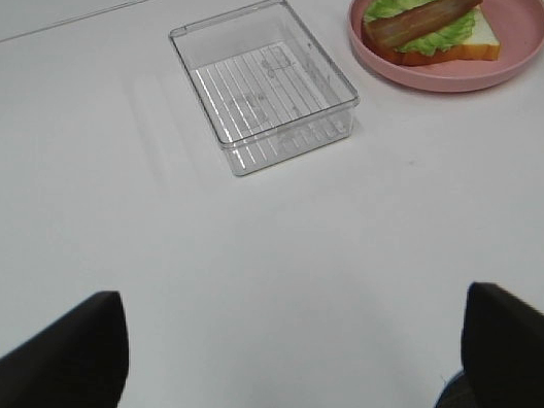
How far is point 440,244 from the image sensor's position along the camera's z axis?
404mm

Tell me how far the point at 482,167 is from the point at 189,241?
10.45 inches

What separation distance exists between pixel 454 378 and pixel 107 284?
0.270 meters

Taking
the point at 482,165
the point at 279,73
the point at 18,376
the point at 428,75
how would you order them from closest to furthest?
1. the point at 18,376
2. the point at 482,165
3. the point at 428,75
4. the point at 279,73

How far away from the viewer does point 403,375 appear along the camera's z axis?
1.139 ft

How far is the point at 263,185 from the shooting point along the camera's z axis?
18.13 inches

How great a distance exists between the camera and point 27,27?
655 millimetres

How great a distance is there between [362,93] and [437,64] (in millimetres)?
88

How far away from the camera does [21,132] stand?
536 mm

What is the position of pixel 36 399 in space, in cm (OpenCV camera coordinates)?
(-3.7, 3.1, 8.4)

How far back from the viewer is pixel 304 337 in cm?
37.1

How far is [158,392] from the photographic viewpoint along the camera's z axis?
1.180 ft

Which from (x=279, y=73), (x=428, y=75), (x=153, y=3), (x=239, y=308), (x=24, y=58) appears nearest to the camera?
(x=239, y=308)

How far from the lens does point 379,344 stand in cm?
36.2

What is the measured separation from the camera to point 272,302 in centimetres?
39.0

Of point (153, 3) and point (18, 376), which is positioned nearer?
point (18, 376)

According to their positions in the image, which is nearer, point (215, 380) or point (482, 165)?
point (215, 380)

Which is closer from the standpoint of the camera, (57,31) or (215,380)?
(215,380)

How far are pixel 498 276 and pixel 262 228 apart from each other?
18.9cm

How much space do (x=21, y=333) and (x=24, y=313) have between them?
0.64 inches

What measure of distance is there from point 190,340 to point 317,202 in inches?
6.13

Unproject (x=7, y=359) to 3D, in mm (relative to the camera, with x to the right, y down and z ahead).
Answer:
(-45, 26, 89)

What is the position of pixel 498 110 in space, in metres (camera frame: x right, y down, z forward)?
(0.219, -0.091, 0.486)
